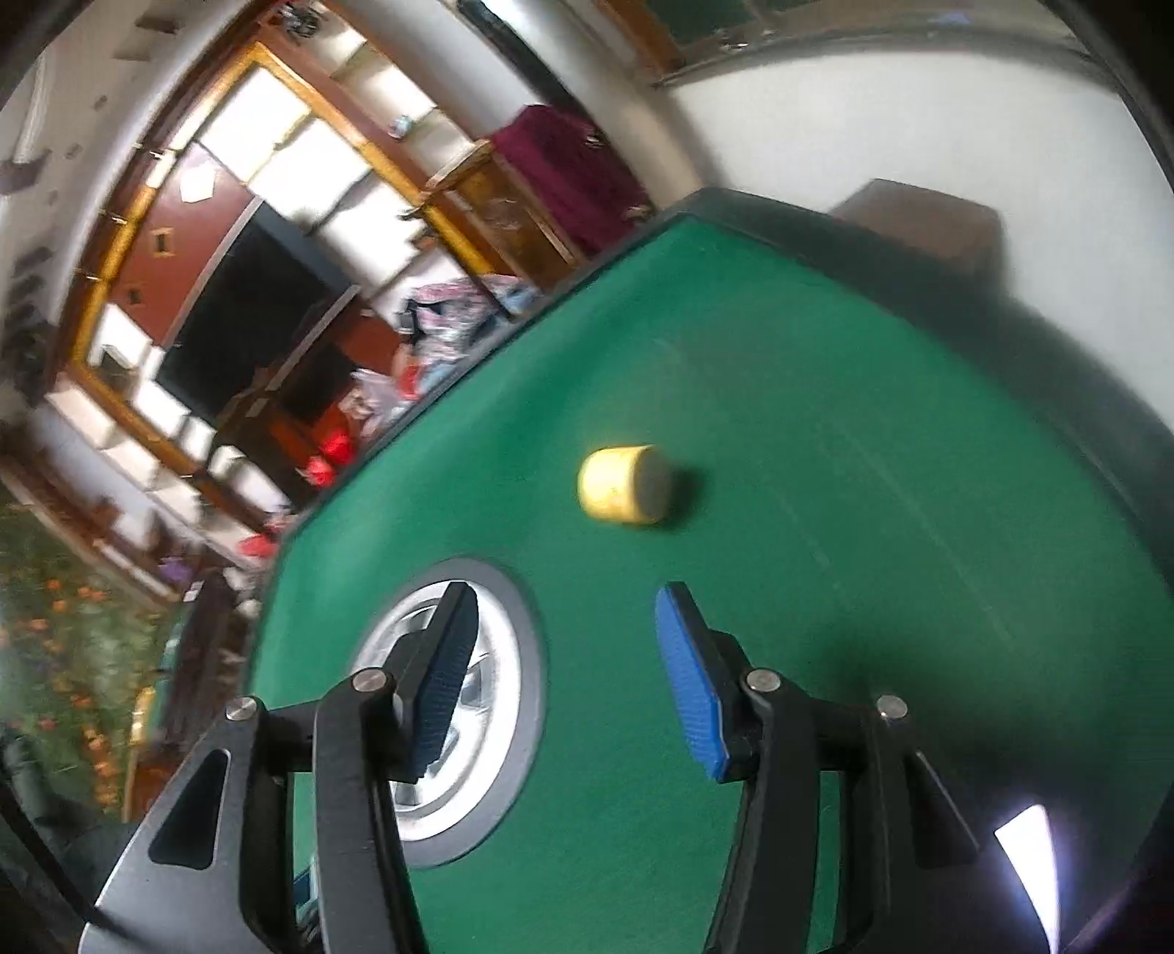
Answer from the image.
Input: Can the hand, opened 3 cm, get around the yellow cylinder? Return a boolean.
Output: False
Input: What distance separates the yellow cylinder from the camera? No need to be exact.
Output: Around 22 cm.
